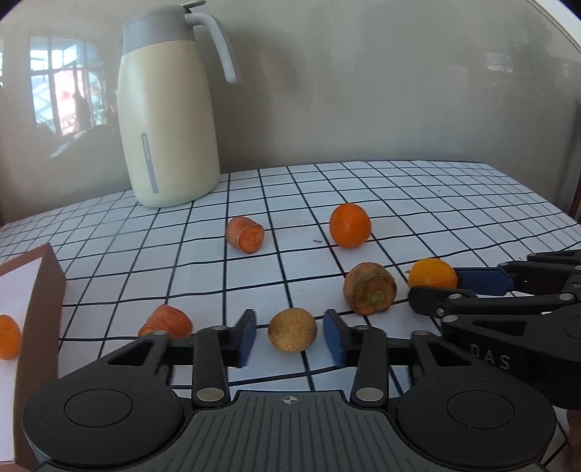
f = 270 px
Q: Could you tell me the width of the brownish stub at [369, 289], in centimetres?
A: I'd say 3.5 centimetres.
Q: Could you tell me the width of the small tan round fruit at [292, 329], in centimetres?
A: I'd say 2.8 centimetres.
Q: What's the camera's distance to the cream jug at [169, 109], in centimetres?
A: About 26.9 centimetres.
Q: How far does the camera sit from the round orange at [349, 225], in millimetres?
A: 228 millimetres from the camera.
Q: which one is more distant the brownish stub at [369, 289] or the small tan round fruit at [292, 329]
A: The brownish stub, it's more distant.
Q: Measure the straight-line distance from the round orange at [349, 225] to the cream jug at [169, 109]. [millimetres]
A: Looks like 248 millimetres.
